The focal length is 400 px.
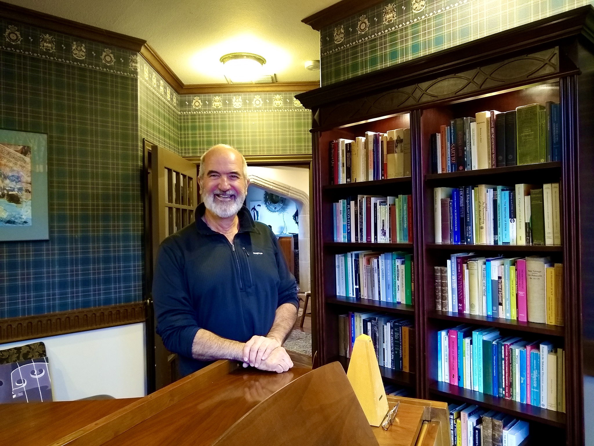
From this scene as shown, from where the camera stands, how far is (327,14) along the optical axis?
8.03ft

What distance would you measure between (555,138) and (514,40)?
0.41m

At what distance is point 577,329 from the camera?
149 cm

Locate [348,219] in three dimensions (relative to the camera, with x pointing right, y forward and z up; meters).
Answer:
(0.30, 2.33, 0.02)

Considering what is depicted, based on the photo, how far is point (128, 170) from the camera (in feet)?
9.48

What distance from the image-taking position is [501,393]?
176 centimetres

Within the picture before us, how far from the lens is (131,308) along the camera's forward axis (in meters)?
2.83

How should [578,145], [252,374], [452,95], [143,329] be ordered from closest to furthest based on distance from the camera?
[252,374] → [578,145] → [452,95] → [143,329]

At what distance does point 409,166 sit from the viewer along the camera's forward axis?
2.03 meters

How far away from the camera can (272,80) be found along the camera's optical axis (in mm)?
3619

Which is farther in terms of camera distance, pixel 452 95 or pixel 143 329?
pixel 143 329

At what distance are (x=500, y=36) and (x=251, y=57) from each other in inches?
76.4

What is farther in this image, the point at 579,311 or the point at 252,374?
the point at 579,311

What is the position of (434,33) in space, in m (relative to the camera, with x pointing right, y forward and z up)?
(0.69, 2.04, 0.95)

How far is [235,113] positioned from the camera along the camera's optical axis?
12.4ft

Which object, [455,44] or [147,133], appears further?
[147,133]

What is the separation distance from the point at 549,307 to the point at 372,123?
1.35 m

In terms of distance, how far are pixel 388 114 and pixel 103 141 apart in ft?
6.43

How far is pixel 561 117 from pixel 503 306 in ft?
2.65

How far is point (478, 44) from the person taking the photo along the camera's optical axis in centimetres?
166

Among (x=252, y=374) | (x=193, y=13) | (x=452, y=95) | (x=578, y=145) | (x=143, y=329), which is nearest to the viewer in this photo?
(x=252, y=374)

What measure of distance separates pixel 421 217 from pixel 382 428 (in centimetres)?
123

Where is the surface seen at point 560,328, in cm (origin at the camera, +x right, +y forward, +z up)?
(104, 159, -41)
